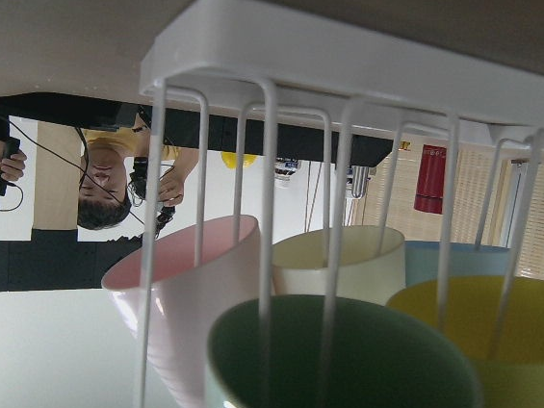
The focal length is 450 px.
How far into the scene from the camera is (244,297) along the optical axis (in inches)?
7.37

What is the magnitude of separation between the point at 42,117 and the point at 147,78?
433 mm

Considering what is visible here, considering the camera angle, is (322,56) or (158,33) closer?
(322,56)

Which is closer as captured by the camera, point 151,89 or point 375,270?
point 151,89

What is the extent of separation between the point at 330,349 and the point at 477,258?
13.8 centimetres

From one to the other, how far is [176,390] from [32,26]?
151 mm

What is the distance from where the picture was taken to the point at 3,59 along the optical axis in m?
0.245

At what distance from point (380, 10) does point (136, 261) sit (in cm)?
17.6

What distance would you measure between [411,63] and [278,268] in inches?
5.03

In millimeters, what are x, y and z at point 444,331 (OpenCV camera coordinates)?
(66, 49, 170)

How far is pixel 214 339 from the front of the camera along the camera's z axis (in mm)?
131

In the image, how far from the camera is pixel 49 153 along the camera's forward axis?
1045 mm

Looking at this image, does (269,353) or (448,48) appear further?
(269,353)

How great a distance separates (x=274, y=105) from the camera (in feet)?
0.399

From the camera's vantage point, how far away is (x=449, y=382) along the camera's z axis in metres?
0.121

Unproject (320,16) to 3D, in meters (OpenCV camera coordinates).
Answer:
(0.010, -0.039, 0.093)

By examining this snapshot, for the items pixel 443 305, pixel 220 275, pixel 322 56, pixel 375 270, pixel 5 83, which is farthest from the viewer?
pixel 5 83

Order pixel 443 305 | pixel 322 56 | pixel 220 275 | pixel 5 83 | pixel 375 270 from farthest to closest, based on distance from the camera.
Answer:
pixel 5 83
pixel 375 270
pixel 220 275
pixel 443 305
pixel 322 56

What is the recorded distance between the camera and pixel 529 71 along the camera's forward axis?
11.8 cm

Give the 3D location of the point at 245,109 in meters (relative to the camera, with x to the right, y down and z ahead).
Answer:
(-0.013, -0.046, 0.216)

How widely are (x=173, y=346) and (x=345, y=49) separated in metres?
0.136

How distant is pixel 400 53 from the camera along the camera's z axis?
102mm

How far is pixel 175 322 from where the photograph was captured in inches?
6.96
